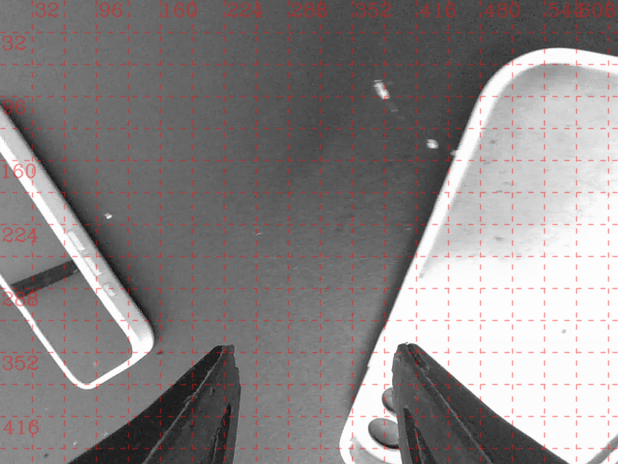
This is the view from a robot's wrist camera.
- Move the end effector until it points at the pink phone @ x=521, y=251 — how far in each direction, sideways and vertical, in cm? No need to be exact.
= right 6, then up 2
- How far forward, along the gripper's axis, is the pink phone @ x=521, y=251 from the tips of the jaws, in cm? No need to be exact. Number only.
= 2
